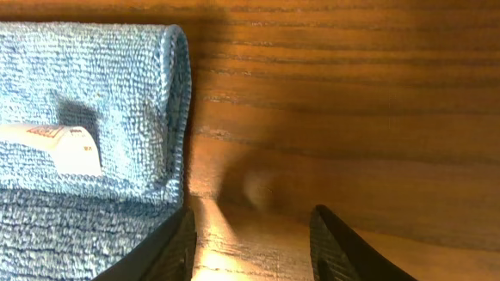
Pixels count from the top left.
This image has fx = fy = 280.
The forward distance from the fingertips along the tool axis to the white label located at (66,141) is 1 cm.
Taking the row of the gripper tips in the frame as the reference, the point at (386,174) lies above it.
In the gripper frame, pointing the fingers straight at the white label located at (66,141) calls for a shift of 6 cm to the left and 3 cm up.
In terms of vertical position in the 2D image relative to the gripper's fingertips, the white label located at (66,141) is further up.
